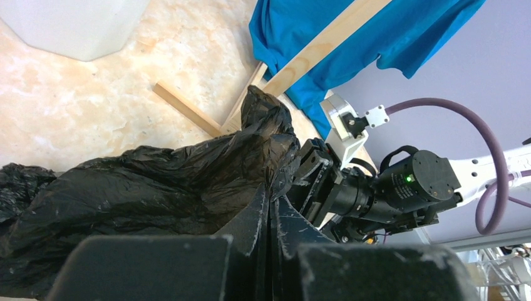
<question>If you want to line up with the point at (x=156, y=182), is it a left or a right move?</question>
<answer>Left</answer>
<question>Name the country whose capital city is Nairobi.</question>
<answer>Kenya</answer>
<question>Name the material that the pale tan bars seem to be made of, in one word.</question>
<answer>Wood</answer>
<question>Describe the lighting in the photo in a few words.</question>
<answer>Bright and fairly even</answer>
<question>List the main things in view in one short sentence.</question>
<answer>There is a crumpled black plastic bag or sheet, a blue cloth, pale wooden bars, a white object, and a robot arm with a cable on a light mottled surface.</answer>
